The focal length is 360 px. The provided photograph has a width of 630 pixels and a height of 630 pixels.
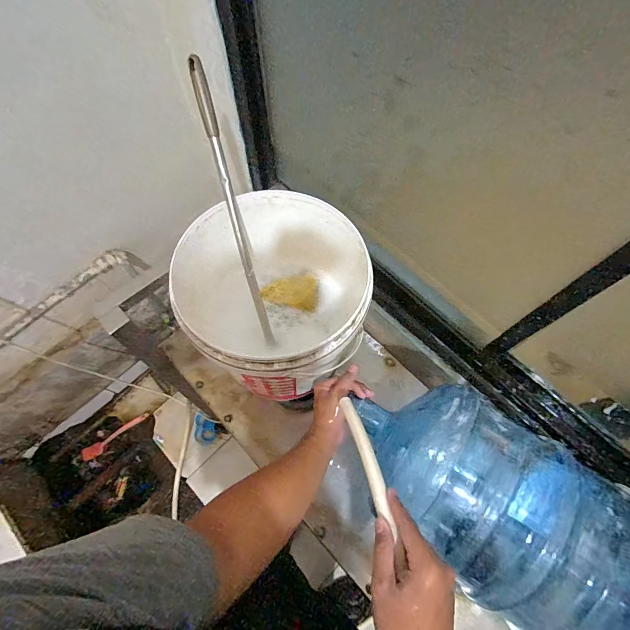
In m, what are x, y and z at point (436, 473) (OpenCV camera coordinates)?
(0.160, 0.210, 0.476)

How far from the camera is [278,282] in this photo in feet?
2.502

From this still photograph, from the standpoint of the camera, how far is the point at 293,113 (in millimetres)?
706

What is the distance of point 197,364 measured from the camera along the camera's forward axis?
816 millimetres

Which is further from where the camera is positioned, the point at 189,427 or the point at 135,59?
the point at 189,427

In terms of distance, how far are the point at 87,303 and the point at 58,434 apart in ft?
1.902

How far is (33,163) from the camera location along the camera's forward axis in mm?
805

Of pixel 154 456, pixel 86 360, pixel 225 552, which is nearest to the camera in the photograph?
pixel 225 552

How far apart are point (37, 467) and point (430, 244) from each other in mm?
1480

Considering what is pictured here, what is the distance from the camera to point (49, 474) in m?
1.301

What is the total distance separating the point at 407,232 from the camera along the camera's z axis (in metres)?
0.786

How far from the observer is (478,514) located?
454 millimetres

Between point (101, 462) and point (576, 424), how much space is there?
1.563 meters

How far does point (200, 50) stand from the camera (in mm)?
907

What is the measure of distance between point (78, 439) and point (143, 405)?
240 mm

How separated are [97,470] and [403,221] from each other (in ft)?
4.778

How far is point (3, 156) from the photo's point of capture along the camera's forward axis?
741mm

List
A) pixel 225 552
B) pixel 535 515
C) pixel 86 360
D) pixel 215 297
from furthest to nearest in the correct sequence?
1. pixel 86 360
2. pixel 215 297
3. pixel 535 515
4. pixel 225 552

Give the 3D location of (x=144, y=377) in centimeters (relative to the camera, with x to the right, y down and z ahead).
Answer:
(-67.7, 24.7, 143.3)

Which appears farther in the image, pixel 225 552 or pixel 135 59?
pixel 135 59

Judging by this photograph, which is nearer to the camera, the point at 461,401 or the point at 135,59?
the point at 461,401

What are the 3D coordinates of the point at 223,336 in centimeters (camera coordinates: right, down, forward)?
(-18.9, 4.4, 74.2)

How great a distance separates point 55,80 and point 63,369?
853 mm
